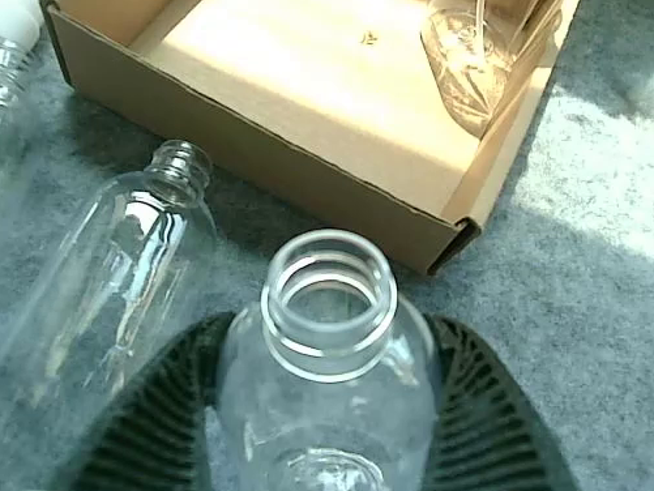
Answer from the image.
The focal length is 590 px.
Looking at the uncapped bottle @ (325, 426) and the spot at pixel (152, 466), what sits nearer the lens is the spot at pixel (152, 466).
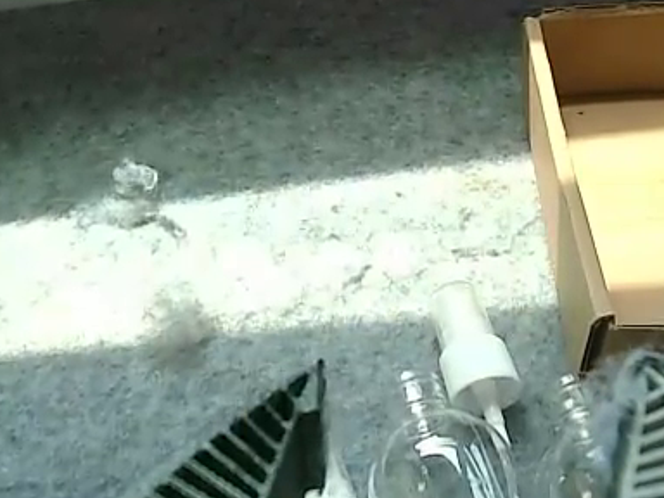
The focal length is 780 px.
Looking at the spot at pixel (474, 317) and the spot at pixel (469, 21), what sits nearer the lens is the spot at pixel (474, 317).
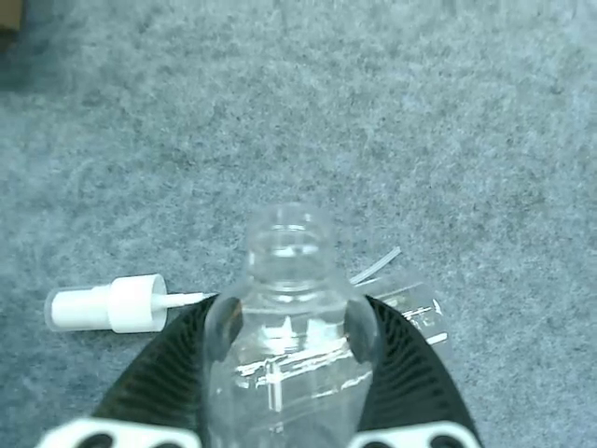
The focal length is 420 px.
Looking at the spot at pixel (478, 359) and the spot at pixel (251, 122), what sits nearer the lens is the spot at pixel (251, 122).
